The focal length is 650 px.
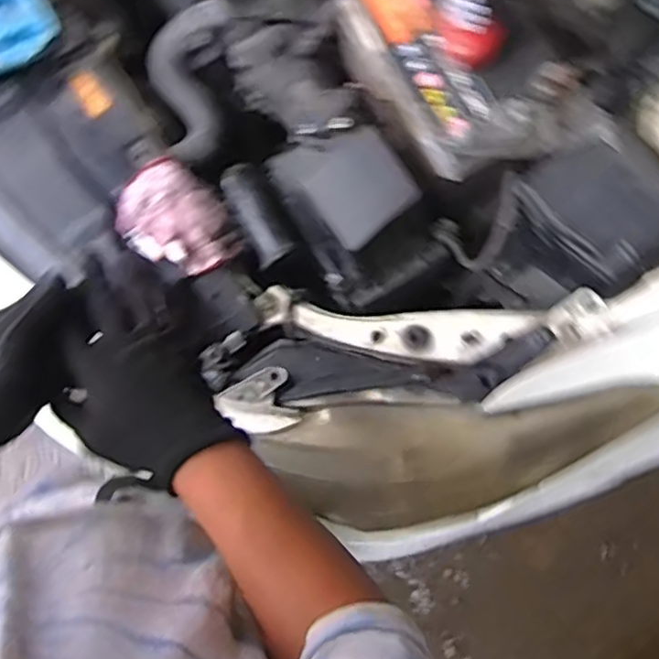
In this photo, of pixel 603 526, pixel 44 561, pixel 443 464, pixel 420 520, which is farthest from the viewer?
pixel 603 526

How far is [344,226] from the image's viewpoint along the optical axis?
0.710 m

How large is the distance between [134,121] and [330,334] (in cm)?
37.8

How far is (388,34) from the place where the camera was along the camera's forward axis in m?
0.723

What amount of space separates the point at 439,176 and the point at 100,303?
0.414 meters

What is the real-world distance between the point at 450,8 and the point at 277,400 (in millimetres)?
418

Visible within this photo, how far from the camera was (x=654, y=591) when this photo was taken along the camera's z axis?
1.231 meters

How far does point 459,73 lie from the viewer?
69.1 centimetres

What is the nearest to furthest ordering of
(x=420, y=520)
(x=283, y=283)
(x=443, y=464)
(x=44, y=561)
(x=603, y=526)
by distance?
(x=44, y=561) → (x=443, y=464) → (x=420, y=520) → (x=283, y=283) → (x=603, y=526)

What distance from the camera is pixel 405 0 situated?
0.722 m

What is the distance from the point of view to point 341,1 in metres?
0.775

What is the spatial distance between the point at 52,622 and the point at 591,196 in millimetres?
608

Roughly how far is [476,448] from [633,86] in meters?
0.471

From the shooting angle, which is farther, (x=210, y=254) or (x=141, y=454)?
(x=210, y=254)

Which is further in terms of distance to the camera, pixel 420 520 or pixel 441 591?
pixel 441 591

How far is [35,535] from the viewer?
1.455 feet

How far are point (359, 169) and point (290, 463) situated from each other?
0.321m

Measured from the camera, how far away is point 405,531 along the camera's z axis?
742 millimetres

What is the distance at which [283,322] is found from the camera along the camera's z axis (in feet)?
2.541

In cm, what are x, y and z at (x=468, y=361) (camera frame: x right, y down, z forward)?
(14.2, 3.2, 67.0)

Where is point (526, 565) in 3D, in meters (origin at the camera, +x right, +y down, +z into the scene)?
(0.393, 0.469, 1.301)

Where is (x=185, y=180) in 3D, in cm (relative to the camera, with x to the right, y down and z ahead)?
(-17.8, -18.3, 80.6)

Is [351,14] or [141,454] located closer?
[141,454]
